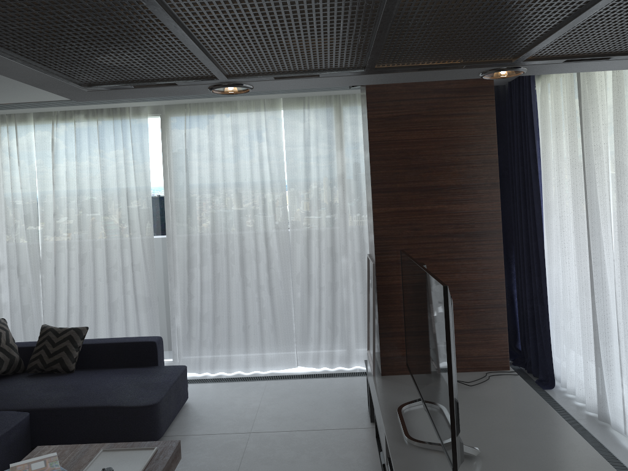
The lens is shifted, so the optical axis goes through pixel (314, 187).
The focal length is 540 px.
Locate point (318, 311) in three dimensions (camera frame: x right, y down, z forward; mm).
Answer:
(43, 1157, 5053)

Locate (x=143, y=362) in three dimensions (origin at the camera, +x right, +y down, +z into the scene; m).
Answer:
(-1.41, 1.45, 4.50)

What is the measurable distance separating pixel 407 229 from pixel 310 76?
2.85 meters

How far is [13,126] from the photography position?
5.20 metres

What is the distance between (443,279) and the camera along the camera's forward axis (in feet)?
11.0

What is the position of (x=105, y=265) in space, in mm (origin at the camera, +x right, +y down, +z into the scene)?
(-2005, 756, 5201)

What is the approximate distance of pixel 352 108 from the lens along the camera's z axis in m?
5.04

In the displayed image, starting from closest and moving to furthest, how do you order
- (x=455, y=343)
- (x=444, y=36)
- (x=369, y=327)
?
(x=444, y=36), (x=455, y=343), (x=369, y=327)

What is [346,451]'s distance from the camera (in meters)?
3.47

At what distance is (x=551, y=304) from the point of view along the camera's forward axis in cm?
434

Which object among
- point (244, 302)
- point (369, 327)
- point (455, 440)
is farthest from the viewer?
point (244, 302)

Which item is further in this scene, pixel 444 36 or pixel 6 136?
pixel 6 136

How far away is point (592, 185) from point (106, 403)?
359cm

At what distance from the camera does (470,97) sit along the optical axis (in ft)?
11.0

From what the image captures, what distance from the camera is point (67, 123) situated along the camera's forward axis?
17.1 ft

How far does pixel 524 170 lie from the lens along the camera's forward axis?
15.1 ft

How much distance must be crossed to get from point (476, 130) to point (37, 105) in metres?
3.71

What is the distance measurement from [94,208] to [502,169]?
3873mm

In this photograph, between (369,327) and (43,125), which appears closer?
(369,327)

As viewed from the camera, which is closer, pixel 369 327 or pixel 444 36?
pixel 444 36

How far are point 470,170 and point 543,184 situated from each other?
1.29m

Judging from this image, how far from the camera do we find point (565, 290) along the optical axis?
13.5ft

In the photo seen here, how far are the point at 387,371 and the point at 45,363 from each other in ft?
9.14
